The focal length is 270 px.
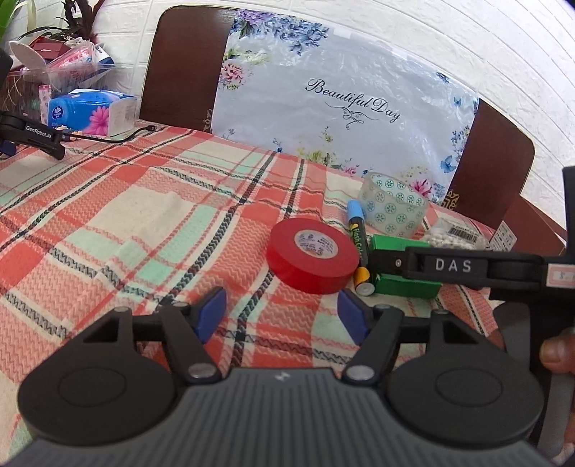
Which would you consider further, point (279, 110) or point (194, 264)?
point (279, 110)

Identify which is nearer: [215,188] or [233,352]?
[233,352]

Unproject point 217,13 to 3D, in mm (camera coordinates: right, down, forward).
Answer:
(-110, -387, 350)

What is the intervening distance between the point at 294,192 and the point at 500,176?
1.529 feet

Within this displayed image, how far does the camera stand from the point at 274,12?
1.159ft

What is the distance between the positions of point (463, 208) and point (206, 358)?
568 millimetres

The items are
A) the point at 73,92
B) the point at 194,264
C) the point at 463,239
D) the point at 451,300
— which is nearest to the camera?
the point at 194,264

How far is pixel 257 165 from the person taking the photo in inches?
13.81

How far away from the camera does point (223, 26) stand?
360 mm

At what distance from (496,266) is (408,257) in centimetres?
5.7

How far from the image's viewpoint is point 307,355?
5.29 inches

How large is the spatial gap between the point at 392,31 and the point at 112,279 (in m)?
0.528

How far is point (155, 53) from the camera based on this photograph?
0.396 m

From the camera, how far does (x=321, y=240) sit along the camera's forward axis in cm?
20.9

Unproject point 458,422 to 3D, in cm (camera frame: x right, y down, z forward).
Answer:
(3.8, 4.0, 3.6)

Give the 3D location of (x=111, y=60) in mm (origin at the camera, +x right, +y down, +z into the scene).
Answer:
(-341, -347, 382)

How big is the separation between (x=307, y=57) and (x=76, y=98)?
1.234 feet

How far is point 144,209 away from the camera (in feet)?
0.672

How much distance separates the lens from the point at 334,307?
17.3 cm

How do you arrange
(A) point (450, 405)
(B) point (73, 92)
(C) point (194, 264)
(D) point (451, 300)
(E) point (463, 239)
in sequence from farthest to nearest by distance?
1. (B) point (73, 92)
2. (E) point (463, 239)
3. (D) point (451, 300)
4. (C) point (194, 264)
5. (A) point (450, 405)

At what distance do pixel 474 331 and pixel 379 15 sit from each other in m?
0.505

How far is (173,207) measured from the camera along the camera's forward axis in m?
0.219

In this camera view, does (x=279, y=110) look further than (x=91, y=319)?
Yes
